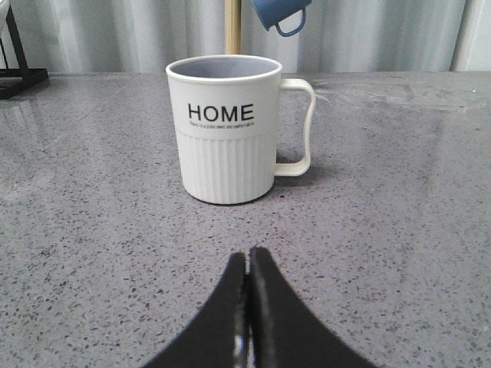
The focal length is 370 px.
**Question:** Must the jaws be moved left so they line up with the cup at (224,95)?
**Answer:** yes

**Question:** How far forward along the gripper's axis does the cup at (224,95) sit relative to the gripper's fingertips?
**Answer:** 13.1 centimeters ahead.

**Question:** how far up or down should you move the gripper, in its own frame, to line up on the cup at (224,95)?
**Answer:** Go 3.7 centimeters up.

